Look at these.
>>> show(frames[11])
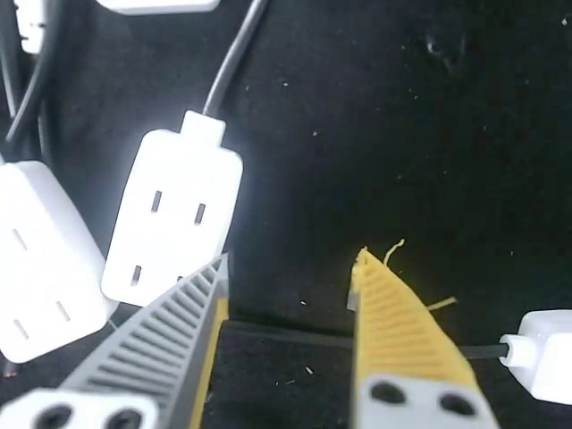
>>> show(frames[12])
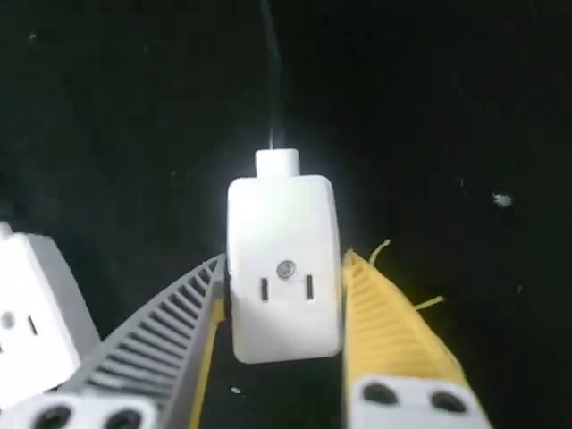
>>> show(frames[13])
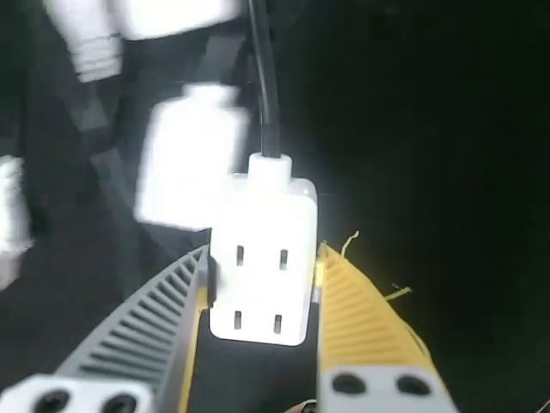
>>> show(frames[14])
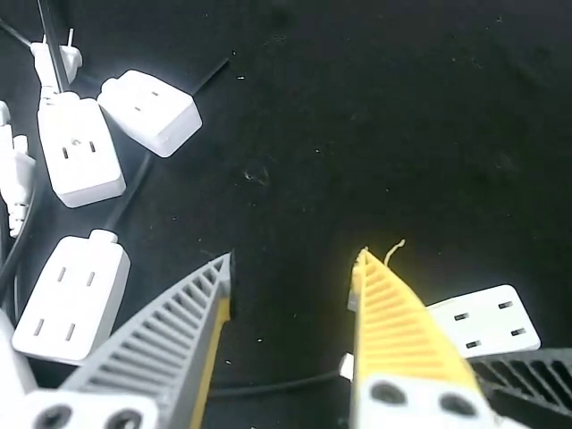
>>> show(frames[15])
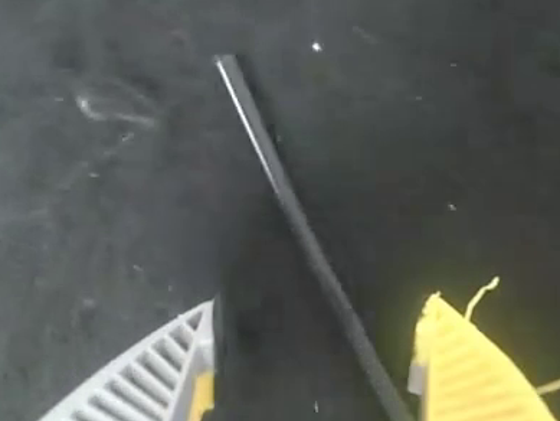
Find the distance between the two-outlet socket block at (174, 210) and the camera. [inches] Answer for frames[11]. About 4.5 inches
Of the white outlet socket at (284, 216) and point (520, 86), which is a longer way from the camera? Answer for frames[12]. Point (520, 86)
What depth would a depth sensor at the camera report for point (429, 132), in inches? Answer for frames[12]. About 6.3 inches
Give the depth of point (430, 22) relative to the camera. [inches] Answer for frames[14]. About 11.6 inches
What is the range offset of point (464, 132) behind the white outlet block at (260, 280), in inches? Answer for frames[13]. About 1.8 inches
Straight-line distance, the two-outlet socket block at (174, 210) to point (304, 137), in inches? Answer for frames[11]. About 1.9 inches
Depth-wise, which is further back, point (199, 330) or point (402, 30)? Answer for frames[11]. Point (402, 30)
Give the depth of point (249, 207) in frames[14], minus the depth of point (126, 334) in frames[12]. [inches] 4.7 inches
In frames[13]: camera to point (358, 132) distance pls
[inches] About 6.7 inches
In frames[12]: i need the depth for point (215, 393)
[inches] About 5.9 inches
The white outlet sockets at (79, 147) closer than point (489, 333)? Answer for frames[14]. Nope
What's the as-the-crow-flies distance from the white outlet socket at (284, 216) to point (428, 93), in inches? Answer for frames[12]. About 3.4 inches
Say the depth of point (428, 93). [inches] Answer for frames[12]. About 6.4 inches
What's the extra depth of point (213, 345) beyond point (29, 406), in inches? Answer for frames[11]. About 1.5 inches
